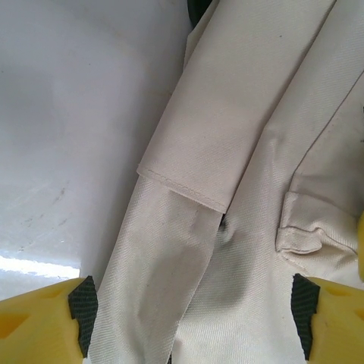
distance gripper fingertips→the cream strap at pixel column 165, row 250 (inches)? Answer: 2.8
